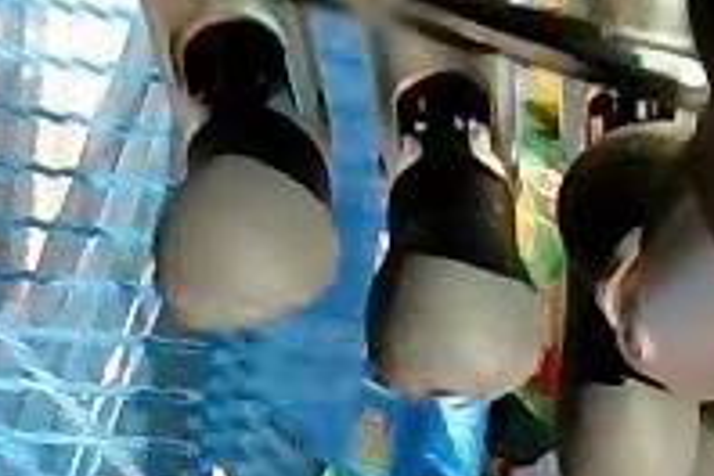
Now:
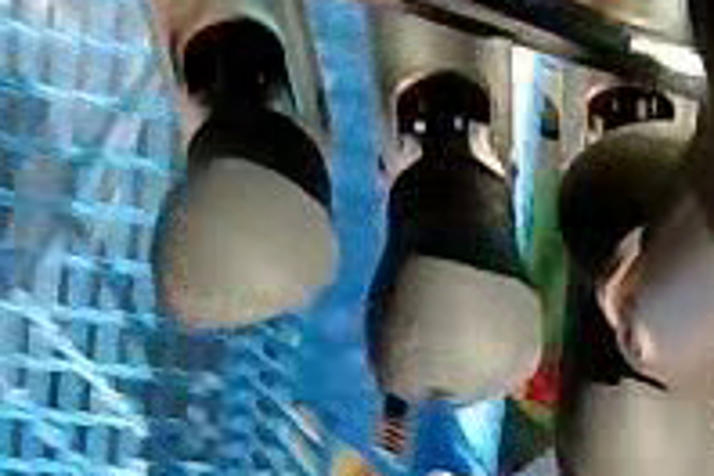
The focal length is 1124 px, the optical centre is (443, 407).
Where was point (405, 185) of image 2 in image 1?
on the gripper
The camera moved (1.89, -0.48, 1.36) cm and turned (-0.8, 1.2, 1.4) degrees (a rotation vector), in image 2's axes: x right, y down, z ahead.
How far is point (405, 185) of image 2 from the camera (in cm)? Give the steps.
Same point in image 1: it moves with the camera, so can't triangulate
Depth ≈ 12.4 cm
